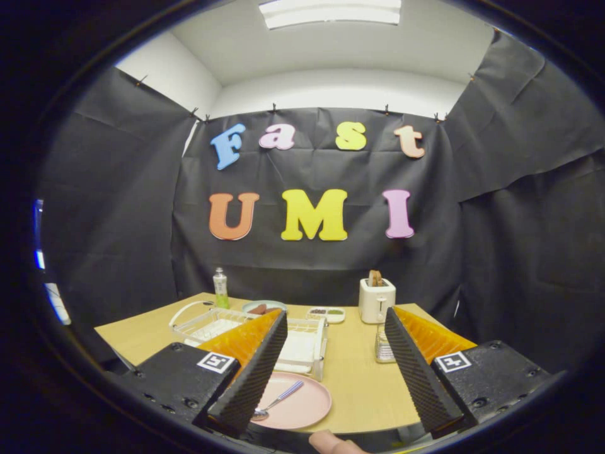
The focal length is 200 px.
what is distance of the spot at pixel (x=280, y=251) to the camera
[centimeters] 104 centimeters
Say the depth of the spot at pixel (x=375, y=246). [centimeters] 99 centimeters
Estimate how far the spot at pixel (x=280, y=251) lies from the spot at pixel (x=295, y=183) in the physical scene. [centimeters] 42 centimeters
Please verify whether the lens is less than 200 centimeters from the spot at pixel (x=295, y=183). Yes
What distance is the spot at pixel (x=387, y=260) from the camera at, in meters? 0.97 meters
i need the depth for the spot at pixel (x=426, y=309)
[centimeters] 88 centimeters
